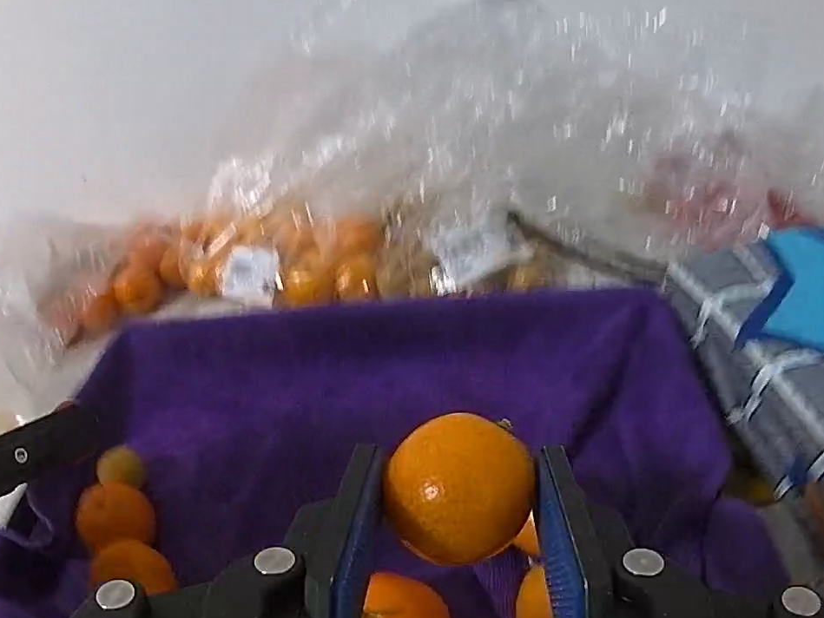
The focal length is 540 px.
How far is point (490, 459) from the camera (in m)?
0.105
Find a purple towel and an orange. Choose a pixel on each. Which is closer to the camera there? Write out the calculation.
Purple towel: at (247, 414), depth ≈ 27.1 cm
Orange: at (459, 480), depth ≈ 10.1 cm
Comparison: 10.1 < 27.1
Closer to the camera: orange
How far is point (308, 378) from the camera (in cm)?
28.3
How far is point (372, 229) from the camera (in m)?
0.350
